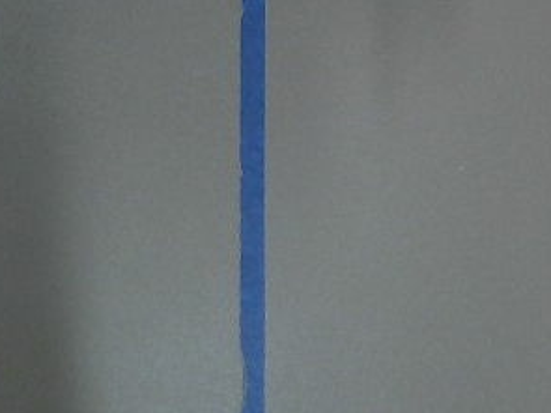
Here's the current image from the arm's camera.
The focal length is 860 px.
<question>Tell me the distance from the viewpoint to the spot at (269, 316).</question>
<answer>Depth: 35.7 centimetres.</answer>
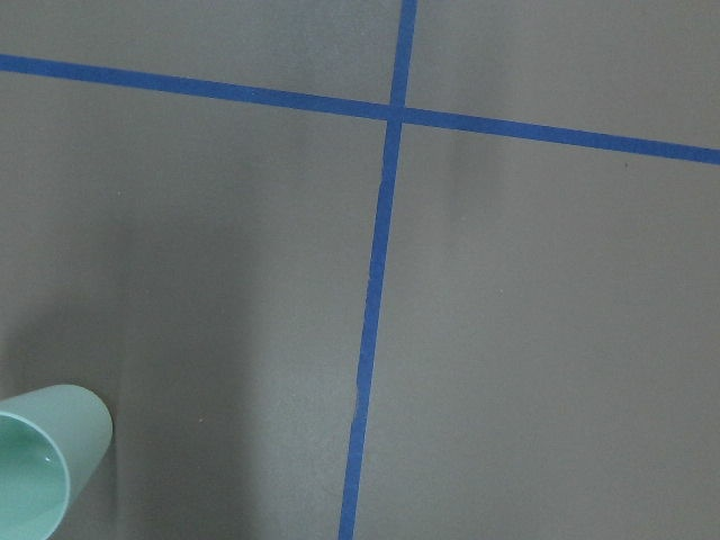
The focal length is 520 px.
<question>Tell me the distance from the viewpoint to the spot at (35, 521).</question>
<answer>Depth: 27.4 centimetres.</answer>
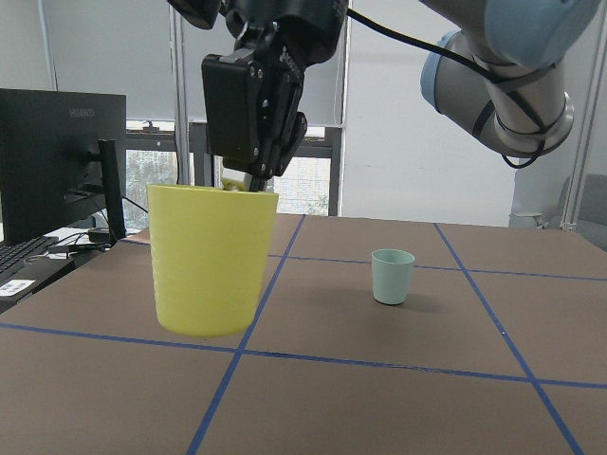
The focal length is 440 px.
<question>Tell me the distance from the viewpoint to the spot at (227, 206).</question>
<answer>Depth: 24.1 centimetres.</answer>
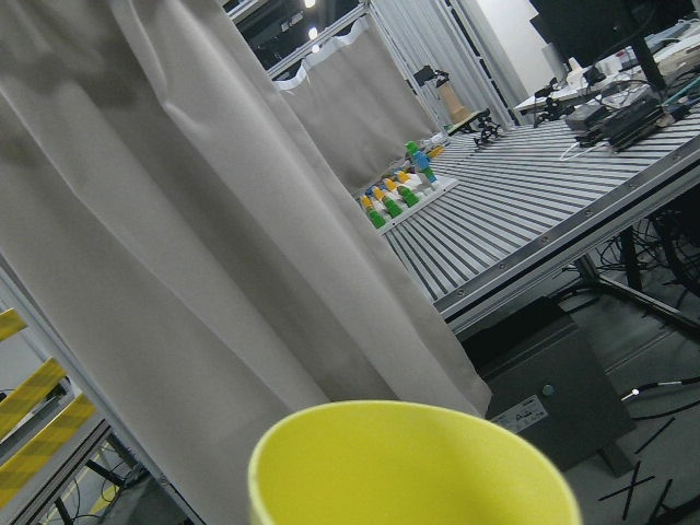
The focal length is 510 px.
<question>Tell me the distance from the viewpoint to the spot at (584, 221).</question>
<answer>Depth: 86.9 centimetres.</answer>
